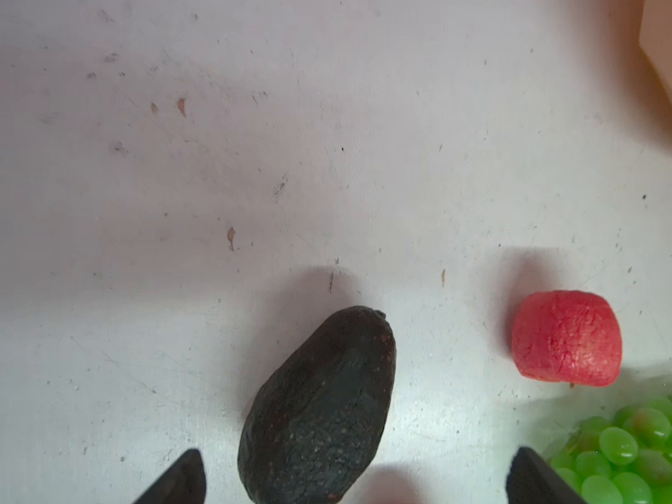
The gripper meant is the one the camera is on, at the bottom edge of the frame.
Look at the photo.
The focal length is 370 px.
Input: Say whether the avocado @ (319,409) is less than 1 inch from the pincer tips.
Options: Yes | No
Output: No
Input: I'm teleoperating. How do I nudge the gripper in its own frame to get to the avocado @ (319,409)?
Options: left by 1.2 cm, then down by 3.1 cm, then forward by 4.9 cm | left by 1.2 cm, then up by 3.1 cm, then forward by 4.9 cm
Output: left by 1.2 cm, then down by 3.1 cm, then forward by 4.9 cm
